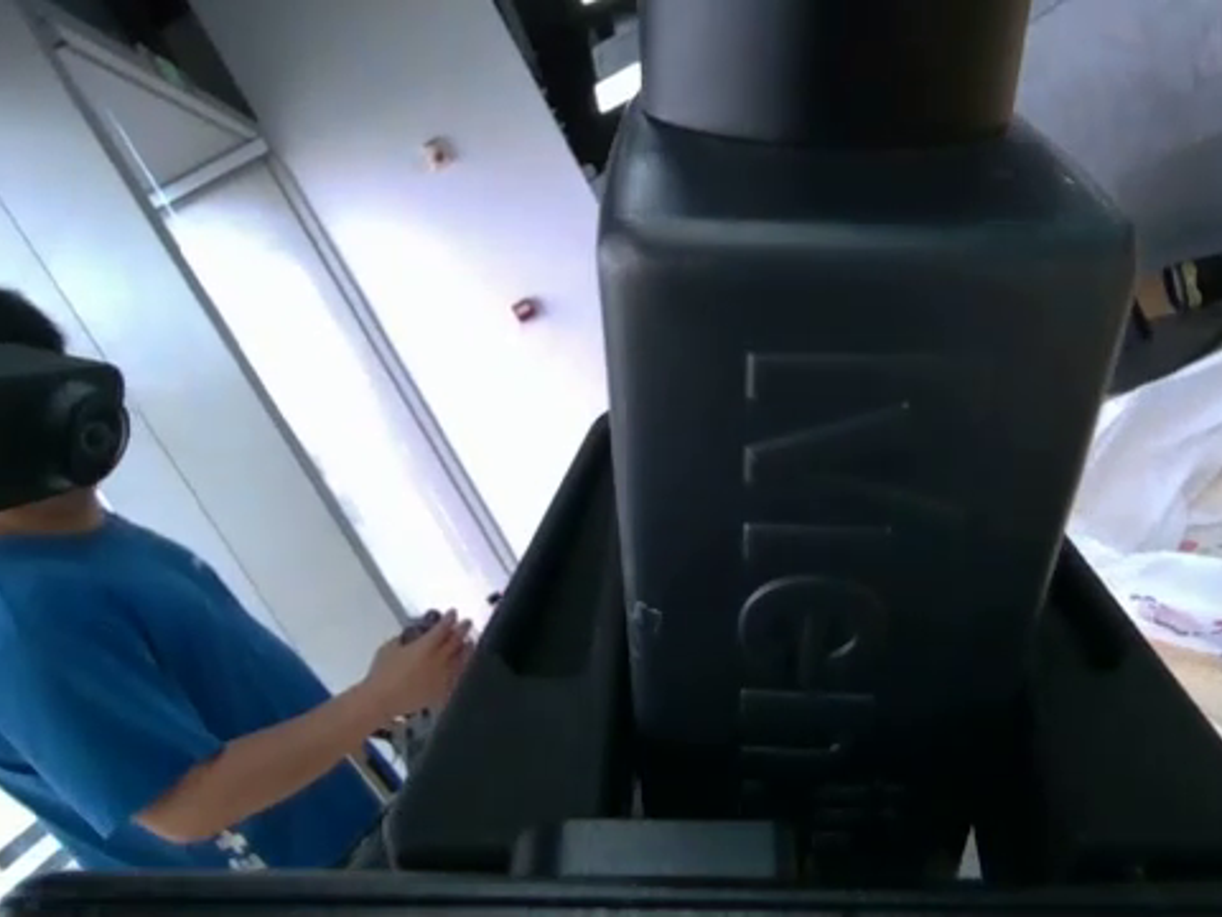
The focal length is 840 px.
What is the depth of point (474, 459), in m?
3.423
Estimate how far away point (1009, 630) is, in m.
0.072
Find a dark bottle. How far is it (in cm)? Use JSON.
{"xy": [866, 255], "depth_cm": 5.4}
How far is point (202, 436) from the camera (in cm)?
214.5
